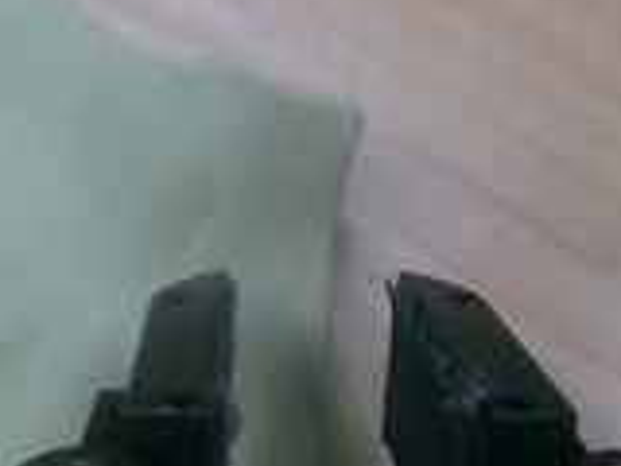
lens-to-point (304, 316) distance = 12.1 cm.
point (180, 421) vs point (137, 52) closest = Point (180, 421).
3D distance between point (199, 382) and point (180, 421) = 0.5 cm.
point (417, 25) camera depth = 16.8 cm.
depth difference (point (525, 203) farther than point (199, 382)) = 7.7 cm.
estimated depth of point (261, 262) = 12.5 cm.
